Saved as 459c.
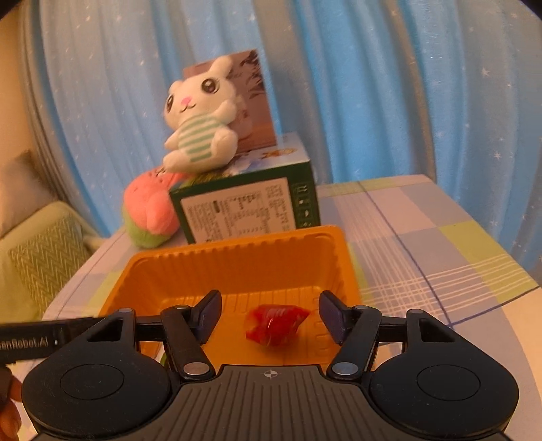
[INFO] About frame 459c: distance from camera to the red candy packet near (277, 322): 190mm
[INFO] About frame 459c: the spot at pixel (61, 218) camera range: 951mm
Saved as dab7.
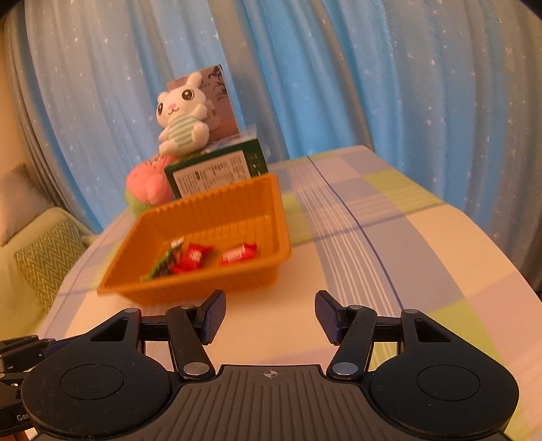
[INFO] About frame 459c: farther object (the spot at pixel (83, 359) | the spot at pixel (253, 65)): The spot at pixel (253, 65)
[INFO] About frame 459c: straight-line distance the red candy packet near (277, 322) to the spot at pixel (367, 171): 570mm
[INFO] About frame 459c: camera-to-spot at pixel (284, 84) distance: 485mm
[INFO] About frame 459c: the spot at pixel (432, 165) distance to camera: 478mm
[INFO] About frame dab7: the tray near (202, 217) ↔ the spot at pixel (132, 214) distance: 380mm
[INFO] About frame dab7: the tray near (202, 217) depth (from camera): 447mm
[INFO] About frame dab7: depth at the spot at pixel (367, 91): 619mm
